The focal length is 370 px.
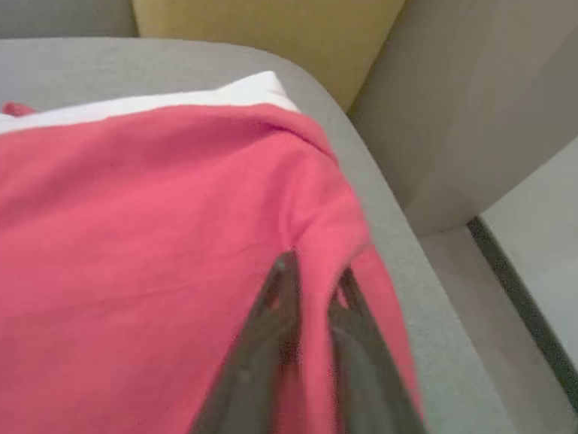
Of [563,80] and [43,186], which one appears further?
[563,80]

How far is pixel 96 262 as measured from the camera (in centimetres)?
14.5

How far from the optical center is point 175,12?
1.290 feet

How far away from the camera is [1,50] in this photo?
256mm

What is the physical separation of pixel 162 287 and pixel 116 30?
1.332 feet

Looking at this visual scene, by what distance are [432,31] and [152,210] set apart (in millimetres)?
449

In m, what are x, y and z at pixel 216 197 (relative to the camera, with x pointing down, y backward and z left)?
(-0.008, -0.163, 0.031)

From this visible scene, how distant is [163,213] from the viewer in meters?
0.16

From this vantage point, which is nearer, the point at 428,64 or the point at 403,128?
the point at 428,64

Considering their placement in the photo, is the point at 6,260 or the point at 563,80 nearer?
the point at 6,260

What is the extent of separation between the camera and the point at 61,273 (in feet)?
0.46

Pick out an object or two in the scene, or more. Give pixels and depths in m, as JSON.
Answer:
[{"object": "garment", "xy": [48, 247], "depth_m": 0.146}]

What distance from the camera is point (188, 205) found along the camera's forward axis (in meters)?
0.16

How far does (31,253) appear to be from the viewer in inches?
5.65

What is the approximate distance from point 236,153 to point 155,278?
0.07 meters

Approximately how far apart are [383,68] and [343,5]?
0.15 metres

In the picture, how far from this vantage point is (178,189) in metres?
0.17

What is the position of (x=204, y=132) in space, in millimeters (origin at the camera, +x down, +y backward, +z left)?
(-40, -178, 40)
